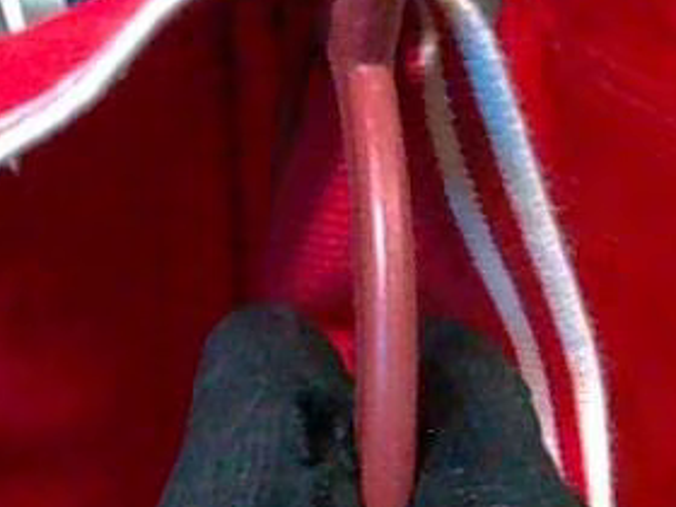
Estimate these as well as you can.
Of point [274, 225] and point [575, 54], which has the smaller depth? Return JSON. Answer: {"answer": "point [274, 225]"}
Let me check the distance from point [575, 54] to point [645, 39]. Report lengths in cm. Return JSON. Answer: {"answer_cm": 6.3}
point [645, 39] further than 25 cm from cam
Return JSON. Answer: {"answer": true}
